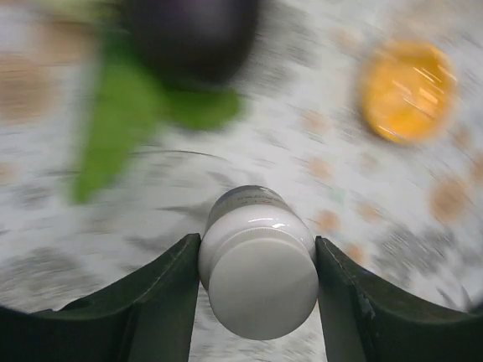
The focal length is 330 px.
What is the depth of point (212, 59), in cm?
15.7
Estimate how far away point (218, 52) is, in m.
0.15
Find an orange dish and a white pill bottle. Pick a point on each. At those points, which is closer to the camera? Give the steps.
Orange dish: at (411, 83), depth ≈ 24.8 cm
White pill bottle: at (257, 272), depth ≈ 11.3 cm
Depths: 11.3 < 24.8
Closer to the camera: white pill bottle
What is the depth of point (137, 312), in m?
0.07
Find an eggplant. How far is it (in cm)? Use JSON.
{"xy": [194, 43], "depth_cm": 15.2}
